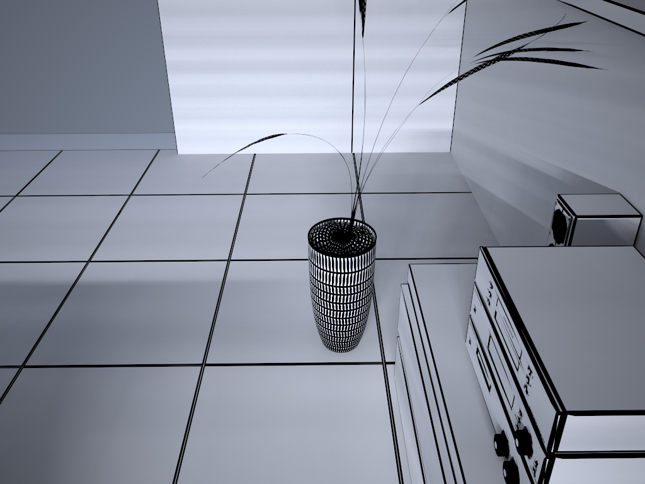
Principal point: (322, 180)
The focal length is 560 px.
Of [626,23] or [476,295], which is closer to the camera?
[626,23]

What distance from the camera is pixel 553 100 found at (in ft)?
6.26

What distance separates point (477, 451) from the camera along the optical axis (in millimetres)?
1051

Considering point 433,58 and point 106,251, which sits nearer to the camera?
point 106,251

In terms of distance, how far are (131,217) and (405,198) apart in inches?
54.5

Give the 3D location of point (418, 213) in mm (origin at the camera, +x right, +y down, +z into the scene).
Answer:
(474, 166, 2739)

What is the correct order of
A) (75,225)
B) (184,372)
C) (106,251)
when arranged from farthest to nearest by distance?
(75,225) → (106,251) → (184,372)

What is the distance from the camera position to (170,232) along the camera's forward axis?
2596mm

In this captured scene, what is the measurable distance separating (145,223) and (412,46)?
1718 millimetres

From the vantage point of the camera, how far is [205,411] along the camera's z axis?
5.52 feet

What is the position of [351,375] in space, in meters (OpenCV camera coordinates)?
(0.09, 0.64, 1.81)

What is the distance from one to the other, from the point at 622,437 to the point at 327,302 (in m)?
1.03

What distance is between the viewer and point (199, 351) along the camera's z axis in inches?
75.2

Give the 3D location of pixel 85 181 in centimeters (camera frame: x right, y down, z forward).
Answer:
(-131, 1, 308)

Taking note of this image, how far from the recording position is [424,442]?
4.10ft

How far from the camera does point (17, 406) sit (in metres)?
1.70

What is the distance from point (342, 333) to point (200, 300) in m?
0.64

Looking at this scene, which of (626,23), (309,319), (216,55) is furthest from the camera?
(216,55)

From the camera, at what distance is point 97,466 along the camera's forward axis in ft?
5.00

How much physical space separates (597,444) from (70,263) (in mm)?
2147

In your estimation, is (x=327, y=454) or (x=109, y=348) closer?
(x=327, y=454)

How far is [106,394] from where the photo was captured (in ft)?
5.72

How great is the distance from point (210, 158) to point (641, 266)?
260 centimetres
